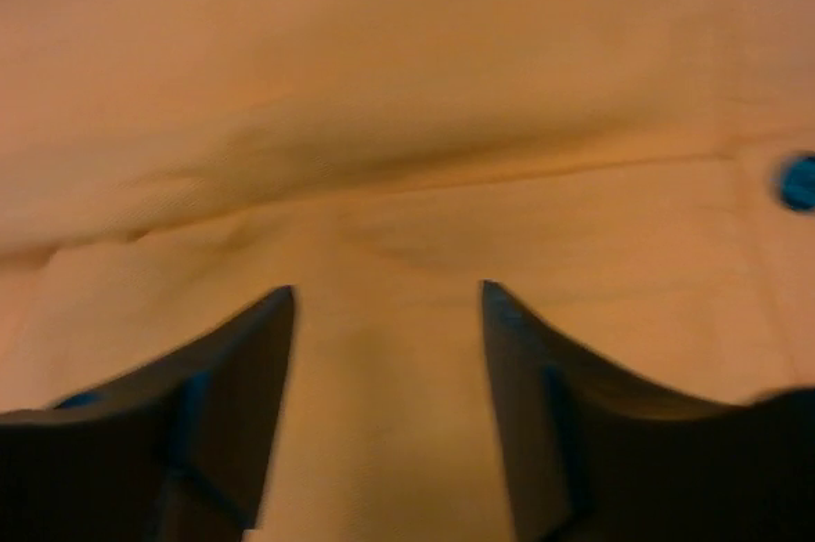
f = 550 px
> How far apart are the fingertips and the orange cloth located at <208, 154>? I need it in inches.
It's 5.0 inches.
> Work out how far left or right the button located at <811, 181> is from the claw. I need it in inches.
Approximately 5.9 inches to the right.
> Need depth of the button located at <811, 181> from the camera. I need it in inches.
Around 7.6 inches.
